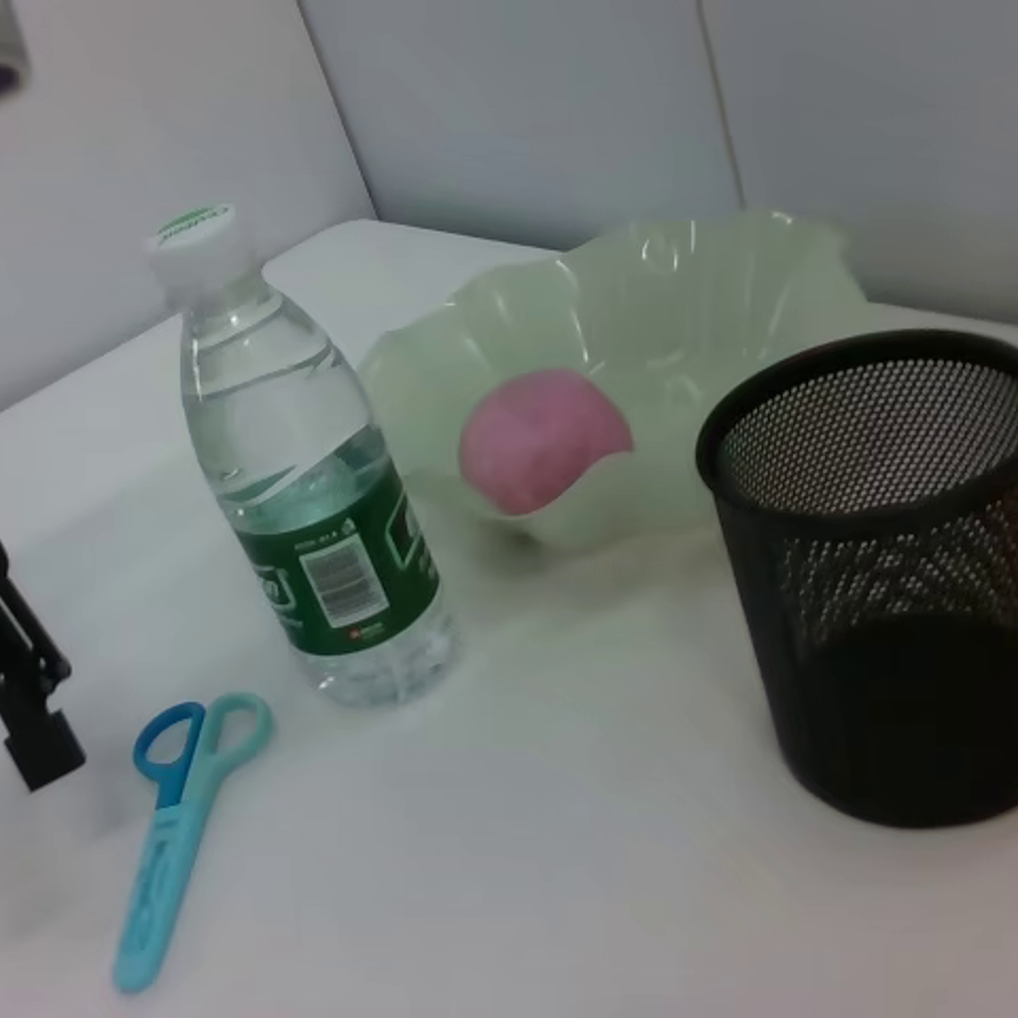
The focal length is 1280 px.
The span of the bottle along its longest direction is 179 millimeters.
